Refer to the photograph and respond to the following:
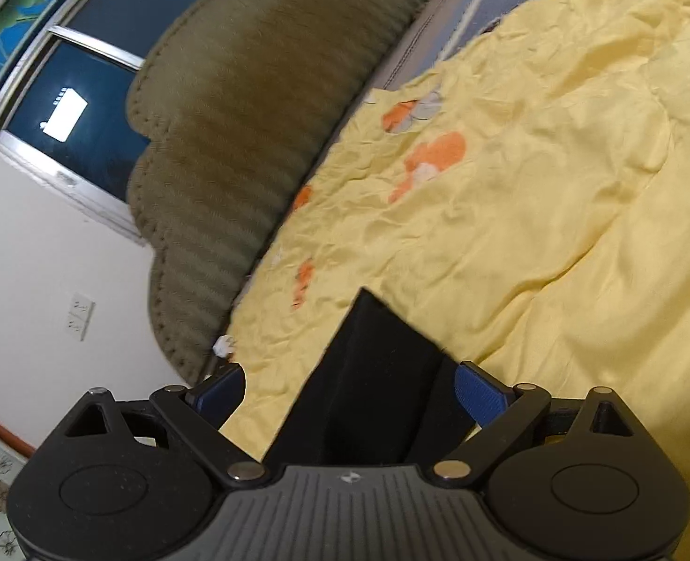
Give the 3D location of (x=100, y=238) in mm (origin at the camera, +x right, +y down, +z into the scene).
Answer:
(-892, -154, 1043)

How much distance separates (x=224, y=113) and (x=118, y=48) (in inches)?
24.47

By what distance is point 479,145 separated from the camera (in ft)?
0.758

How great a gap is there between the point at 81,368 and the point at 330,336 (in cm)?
131.5

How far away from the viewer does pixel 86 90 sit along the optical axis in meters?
0.963

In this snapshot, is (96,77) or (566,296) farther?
(96,77)

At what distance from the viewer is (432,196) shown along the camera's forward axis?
253 mm

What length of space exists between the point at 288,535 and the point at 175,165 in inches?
48.37

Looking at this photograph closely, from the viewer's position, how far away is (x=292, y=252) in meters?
0.569

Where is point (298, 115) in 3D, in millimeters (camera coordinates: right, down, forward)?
(-167, -589, 1146)

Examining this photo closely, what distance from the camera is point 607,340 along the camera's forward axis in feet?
0.310

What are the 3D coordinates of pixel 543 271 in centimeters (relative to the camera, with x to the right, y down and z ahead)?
(8.5, -0.4, 13.3)

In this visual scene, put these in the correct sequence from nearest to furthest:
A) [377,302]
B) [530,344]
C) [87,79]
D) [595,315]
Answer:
[595,315] < [530,344] < [377,302] < [87,79]

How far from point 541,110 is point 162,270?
118.5 cm

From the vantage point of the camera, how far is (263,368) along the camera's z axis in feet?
1.354

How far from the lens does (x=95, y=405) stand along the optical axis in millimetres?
72

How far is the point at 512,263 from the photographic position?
15.2cm

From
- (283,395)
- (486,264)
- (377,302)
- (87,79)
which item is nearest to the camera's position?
(486,264)

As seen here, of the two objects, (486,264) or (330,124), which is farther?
(330,124)

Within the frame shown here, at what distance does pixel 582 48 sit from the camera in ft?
0.525

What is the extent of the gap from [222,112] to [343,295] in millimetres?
1047

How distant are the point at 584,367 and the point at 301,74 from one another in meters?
1.314

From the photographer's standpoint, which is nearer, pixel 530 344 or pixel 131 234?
pixel 530 344
